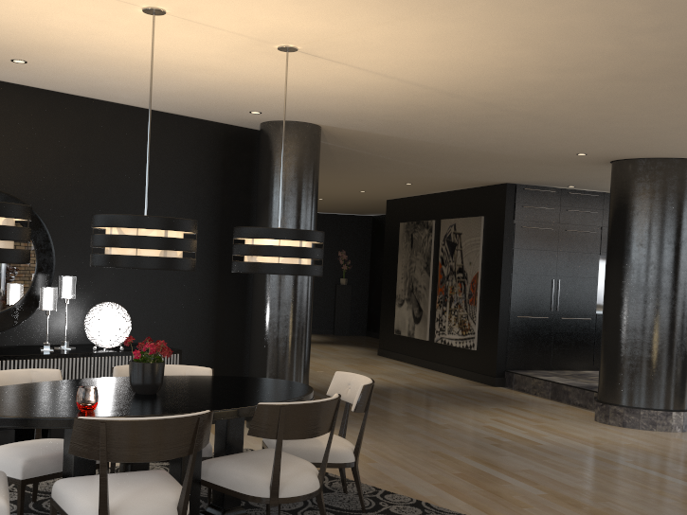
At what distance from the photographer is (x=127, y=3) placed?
420 centimetres

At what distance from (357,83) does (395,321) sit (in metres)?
8.61

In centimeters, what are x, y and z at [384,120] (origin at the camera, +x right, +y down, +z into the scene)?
(34, -115, 713)

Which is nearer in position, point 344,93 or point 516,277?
point 344,93

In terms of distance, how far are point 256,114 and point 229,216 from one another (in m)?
1.05

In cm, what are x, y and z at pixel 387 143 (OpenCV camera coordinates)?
(43, -112, 836)

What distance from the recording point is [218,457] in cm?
434

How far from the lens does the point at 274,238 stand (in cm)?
465

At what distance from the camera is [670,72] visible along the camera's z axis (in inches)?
202

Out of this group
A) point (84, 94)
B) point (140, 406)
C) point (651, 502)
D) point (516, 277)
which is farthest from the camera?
point (516, 277)

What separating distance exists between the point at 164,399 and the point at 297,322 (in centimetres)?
324

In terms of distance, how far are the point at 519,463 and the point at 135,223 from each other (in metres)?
3.97

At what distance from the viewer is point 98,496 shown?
3538 millimetres

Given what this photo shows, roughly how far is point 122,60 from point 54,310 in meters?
2.17

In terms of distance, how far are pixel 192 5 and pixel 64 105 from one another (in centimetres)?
271

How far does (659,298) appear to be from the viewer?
8.48m

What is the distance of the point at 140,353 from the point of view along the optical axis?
169 inches

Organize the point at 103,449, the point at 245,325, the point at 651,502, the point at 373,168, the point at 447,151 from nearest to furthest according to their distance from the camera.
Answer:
the point at 103,449 < the point at 651,502 < the point at 245,325 < the point at 447,151 < the point at 373,168

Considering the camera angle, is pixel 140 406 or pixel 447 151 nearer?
pixel 140 406

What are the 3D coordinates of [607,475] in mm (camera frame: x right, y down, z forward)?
(2007, 1660, 6358)

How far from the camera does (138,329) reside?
275 inches

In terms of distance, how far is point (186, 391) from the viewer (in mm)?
4423

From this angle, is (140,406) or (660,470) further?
(660,470)
